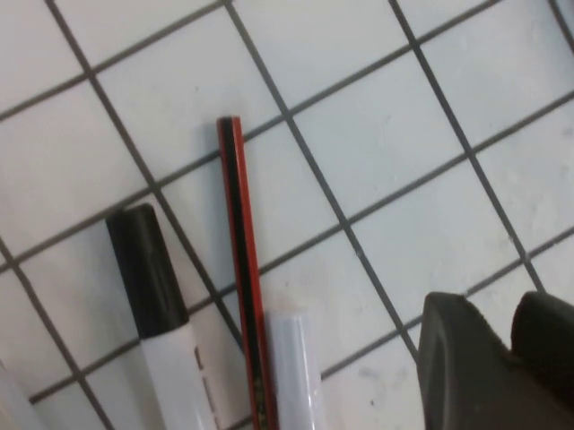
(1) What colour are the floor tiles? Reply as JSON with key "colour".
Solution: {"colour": "white"}
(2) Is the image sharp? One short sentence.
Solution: No, the image looks somewhat soft and blurry.
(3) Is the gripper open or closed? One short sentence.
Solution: I can't tell for sure, because only part of the gripper shows at the edge.
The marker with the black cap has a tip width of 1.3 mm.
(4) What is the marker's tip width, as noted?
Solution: 1.3 mm
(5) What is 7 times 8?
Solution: 56
(6) Camera-to-black cap seen at (148,277) range? I need it in cm.
Solution: About 15.7 centimetres
